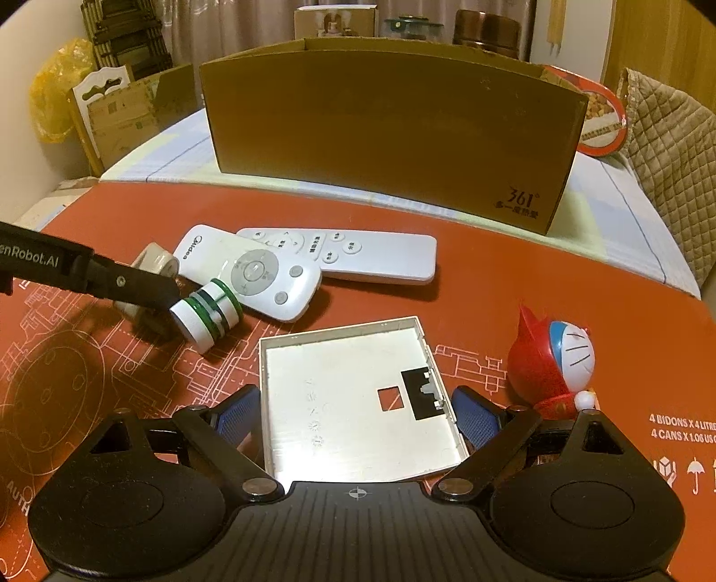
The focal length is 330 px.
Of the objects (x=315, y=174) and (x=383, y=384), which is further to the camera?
(x=315, y=174)

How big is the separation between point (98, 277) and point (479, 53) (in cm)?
44.3

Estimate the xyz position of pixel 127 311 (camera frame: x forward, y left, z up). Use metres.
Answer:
(0.164, 0.135, -0.001)

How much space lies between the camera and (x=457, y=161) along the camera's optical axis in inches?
9.29

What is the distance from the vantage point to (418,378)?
152 mm

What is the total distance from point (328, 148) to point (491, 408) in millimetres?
249

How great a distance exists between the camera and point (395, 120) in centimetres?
22.7

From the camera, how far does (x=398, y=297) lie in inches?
8.17

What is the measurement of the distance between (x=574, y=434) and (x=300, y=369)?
12.0 cm

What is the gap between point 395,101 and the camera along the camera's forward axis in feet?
0.705

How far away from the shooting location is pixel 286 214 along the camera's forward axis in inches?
10.67

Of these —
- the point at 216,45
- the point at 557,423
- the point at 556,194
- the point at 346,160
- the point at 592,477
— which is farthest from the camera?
the point at 216,45

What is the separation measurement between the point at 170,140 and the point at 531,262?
53.0 centimetres

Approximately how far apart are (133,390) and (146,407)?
16 mm

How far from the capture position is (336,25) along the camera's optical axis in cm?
39.7

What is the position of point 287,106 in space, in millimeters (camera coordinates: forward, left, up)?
(244, 59, 174)

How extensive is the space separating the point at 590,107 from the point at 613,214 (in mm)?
238

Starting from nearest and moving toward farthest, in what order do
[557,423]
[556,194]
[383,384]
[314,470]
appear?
1. [557,423]
2. [314,470]
3. [383,384]
4. [556,194]

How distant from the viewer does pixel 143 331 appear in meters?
0.187

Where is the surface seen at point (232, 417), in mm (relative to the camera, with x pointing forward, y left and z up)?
(101, 41, -35)

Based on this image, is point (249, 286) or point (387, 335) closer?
point (387, 335)

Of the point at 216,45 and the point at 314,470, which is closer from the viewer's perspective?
the point at 314,470

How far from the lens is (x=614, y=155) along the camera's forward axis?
16.30 inches
